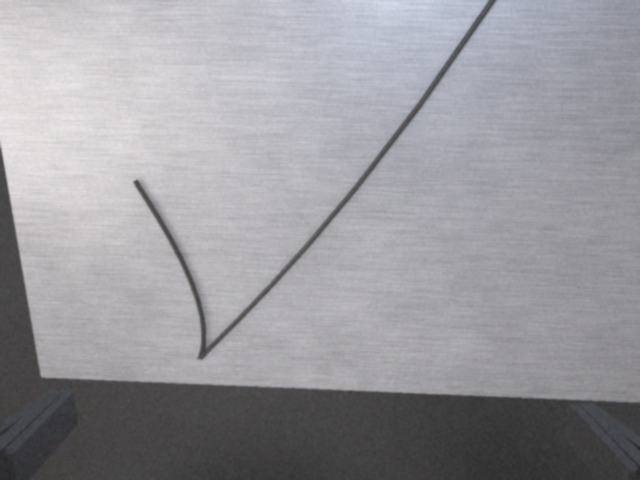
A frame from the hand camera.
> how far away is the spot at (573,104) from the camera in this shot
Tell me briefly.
I'd say 32.4 centimetres.
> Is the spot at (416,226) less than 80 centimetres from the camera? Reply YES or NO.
YES
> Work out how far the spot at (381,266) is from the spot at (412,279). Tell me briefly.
It's about 3.0 centimetres.
